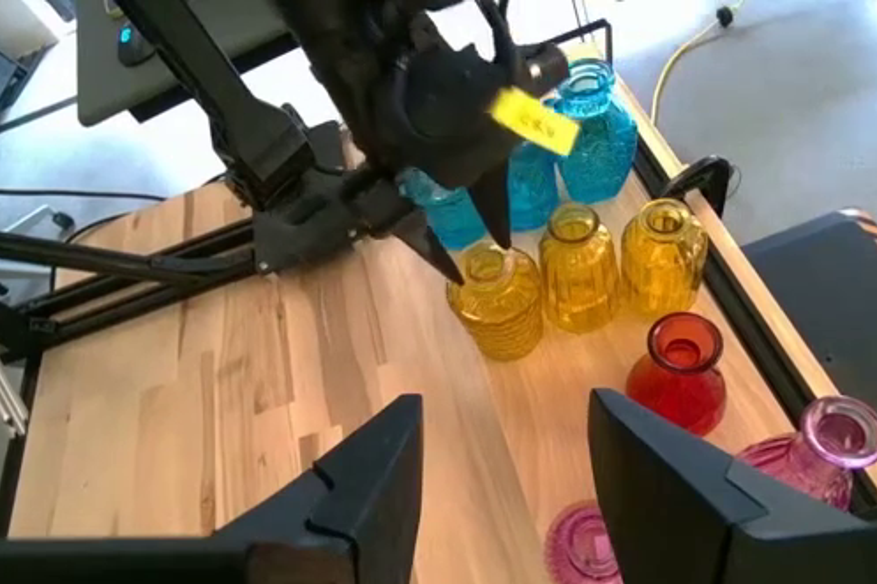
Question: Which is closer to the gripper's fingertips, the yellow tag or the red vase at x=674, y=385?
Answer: yellow tag

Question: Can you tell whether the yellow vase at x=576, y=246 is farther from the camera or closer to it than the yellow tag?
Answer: farther

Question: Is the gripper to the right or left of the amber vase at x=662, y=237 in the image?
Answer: left

